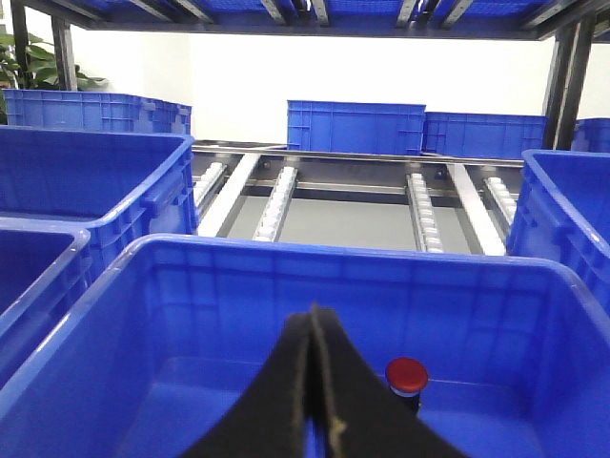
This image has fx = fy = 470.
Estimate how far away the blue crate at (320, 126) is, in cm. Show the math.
Physical span ≈ 42.3 cm
Opposite edges: (288, 125), (422, 130)
Apparent span = √((422 − 288)² + (130 − 125)²) = 134 px
Depth = focal length × physical span ÷ apparent span = 470 × 42.3 ÷ 134 = 148.4 cm
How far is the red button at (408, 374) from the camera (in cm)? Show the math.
Physical span ≈ 3.8 cm
Opposite edges: (386, 374), (427, 374)
Apparent span = 427 − 386 = 41 px
Depth = focal length × physical span ÷ apparent span = 470 × 3.8 ÷ 41 = 43.6 cm
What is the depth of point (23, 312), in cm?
38.2
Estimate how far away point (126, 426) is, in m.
0.46
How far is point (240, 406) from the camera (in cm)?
7.5
